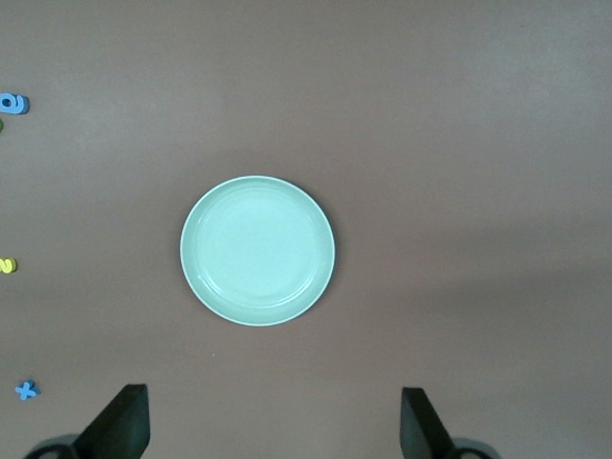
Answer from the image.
Next, the distance between the surface at (252, 220) and the green plate at (258, 250). Tell me briefly.
It's about 41 millimetres.
What's the as-the-crow-flies distance from the surface at (410, 75) to the surface at (449, 149)? Tell me briefly.
I'd say 106 millimetres.
How much distance separates the camera from the green plate at (258, 250)? Tell me briefly.
Close to 574 millimetres.
